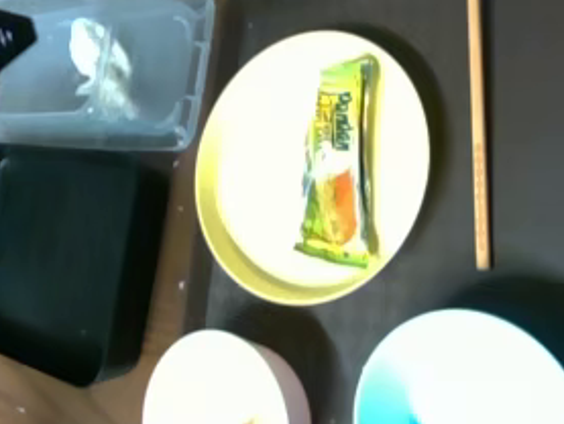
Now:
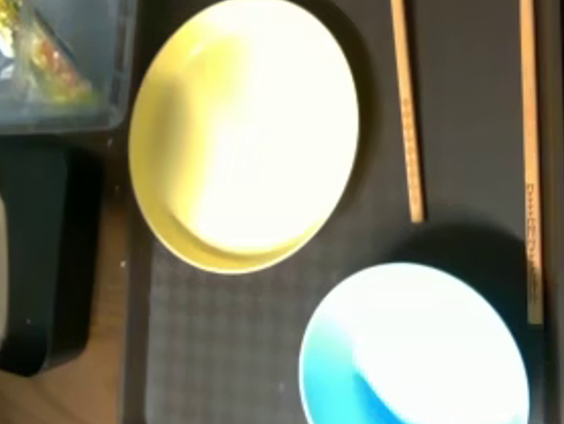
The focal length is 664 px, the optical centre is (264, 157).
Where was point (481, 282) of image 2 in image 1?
[548, 337]
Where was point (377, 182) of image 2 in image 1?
[443, 225]
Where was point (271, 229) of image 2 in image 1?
[333, 263]
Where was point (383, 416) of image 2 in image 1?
out of view
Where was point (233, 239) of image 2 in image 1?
[293, 270]
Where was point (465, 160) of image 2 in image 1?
[536, 210]
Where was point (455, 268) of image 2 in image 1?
[520, 319]
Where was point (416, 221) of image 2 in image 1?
[482, 267]
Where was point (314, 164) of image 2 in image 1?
[380, 201]
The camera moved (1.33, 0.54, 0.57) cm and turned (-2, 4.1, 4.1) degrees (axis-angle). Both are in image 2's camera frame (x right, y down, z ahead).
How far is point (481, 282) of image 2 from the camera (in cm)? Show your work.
Match in image 1: (548, 337)
Lens distortion: small
With the camera's turn undone = (548, 337) rotated by (2, -4.1, -4.1) degrees = (502, 289)
Disparity in x = 502 − 481 = 21 px
Pixels from centre = 502 − 264 = 238 px
Depth = (focal length × move right − pixels from centre × move ahead) ÷ disparity = (664 × 1.33 − 238 × 0.57) ÷ 21 = (883.12 − 135.66) ÷ 21 = 747.46 ÷ 21 = 35.6 cm
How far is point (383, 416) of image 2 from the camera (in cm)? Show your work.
Match in image 1: out of view, so can't triangulate
Estimated depth ≈ 37.4 cm
